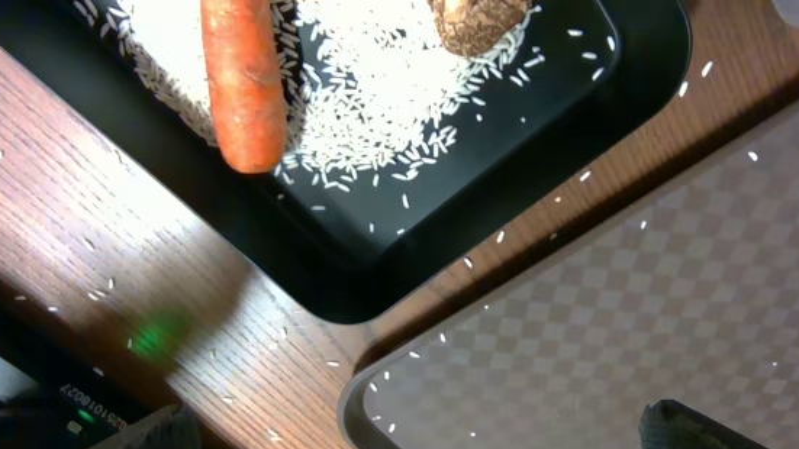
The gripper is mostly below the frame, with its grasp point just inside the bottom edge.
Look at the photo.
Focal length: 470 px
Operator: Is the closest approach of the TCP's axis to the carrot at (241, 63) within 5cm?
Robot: No
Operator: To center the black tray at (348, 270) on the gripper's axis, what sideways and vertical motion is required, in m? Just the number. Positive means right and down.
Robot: [-0.037, 0.038]
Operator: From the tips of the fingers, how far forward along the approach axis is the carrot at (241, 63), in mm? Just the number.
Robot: 117
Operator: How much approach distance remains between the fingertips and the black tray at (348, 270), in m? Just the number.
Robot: 0.144
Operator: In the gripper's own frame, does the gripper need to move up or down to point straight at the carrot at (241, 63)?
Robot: up
